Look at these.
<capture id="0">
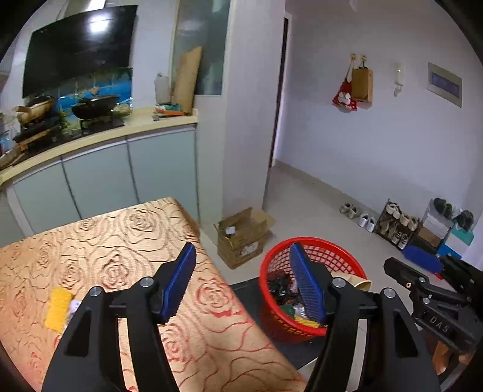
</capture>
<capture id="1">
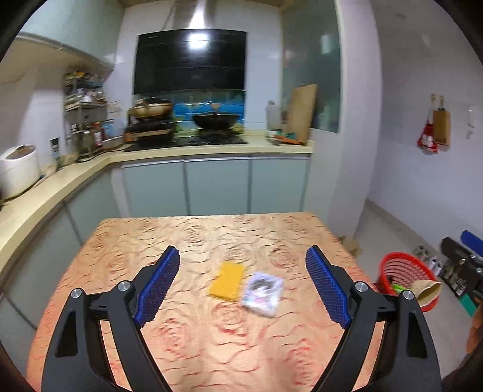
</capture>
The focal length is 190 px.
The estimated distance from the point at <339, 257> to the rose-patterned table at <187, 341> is 343 mm.
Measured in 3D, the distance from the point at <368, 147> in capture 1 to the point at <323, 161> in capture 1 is 288 mm.
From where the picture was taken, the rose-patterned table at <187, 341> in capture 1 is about 198 mm away.
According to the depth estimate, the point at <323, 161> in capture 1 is 958 mm from the camera.
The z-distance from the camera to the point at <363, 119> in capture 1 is 755 mm.
